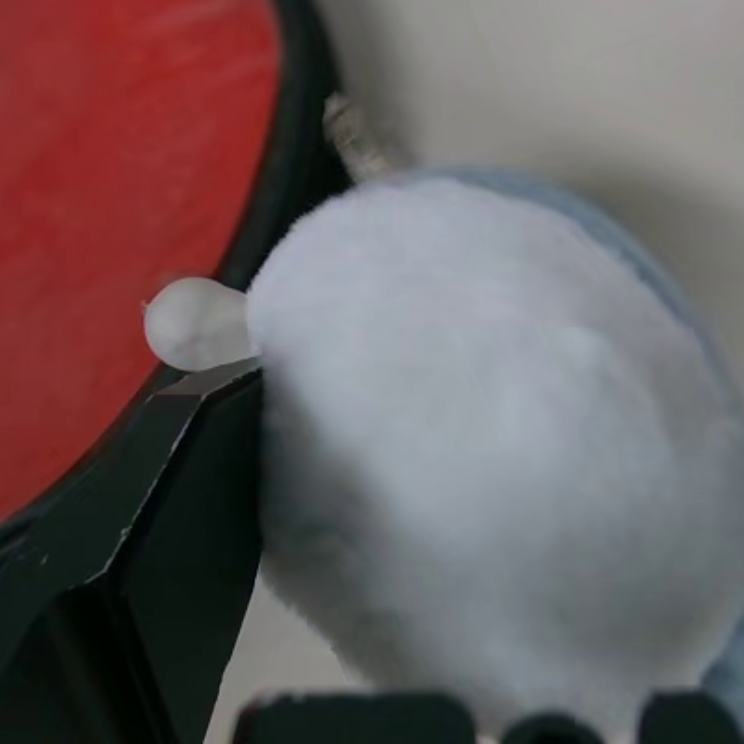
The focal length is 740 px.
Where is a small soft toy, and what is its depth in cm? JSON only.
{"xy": [516, 516], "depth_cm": 7.9}
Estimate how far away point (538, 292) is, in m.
0.08
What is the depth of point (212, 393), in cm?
8.1
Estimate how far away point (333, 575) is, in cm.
8.6
